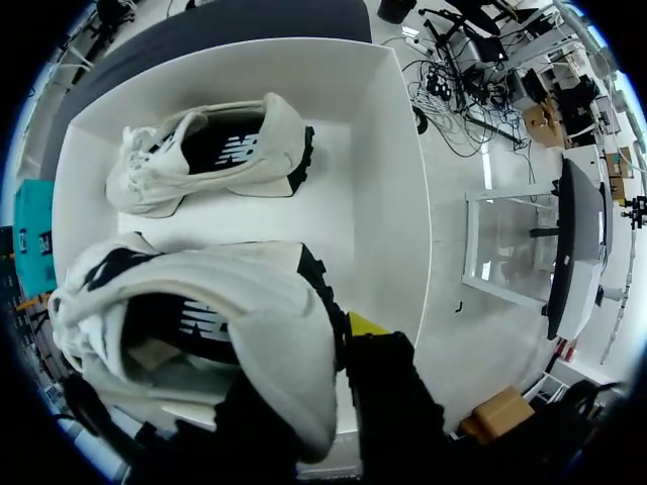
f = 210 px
Measured in 3D, the distance from the point at (480, 232) to the point at (447, 399) is 1479 millimeters.
As the crow flies, the point at (244, 152) to the point at (220, 273) is 163 millimeters.
The picture puts the point at (480, 232) at a depth of 1087 millimeters.
